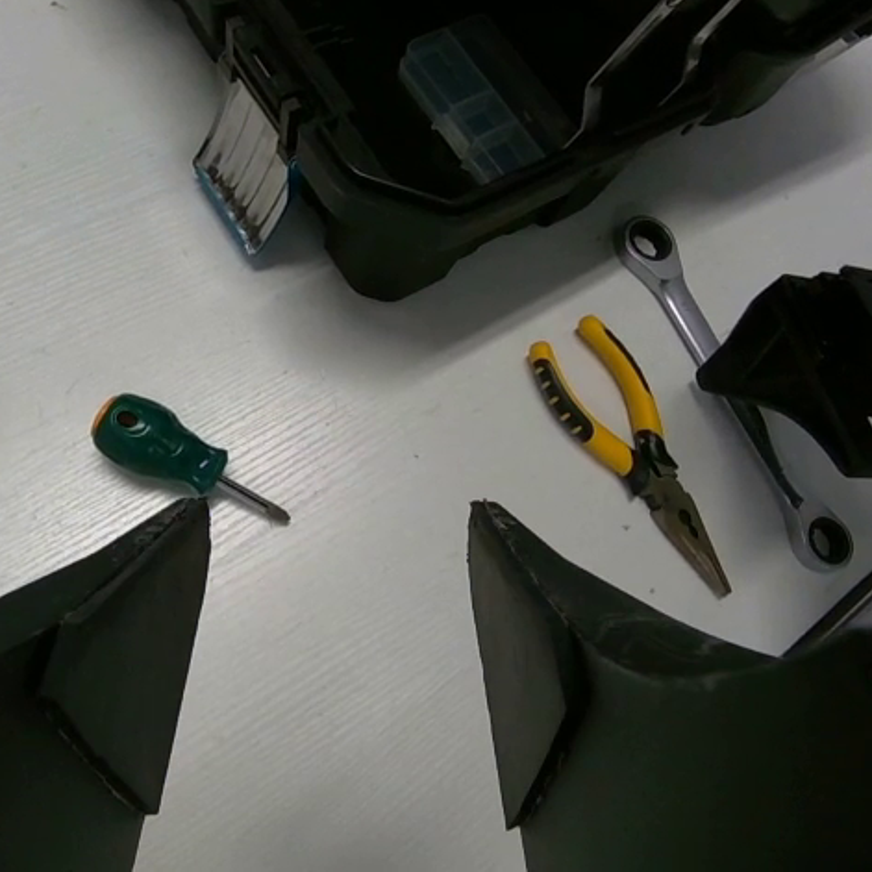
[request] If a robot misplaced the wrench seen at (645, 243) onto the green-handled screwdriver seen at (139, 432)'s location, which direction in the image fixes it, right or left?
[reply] Right.
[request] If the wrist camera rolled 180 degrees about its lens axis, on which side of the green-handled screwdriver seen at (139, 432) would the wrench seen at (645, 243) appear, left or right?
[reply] Left.
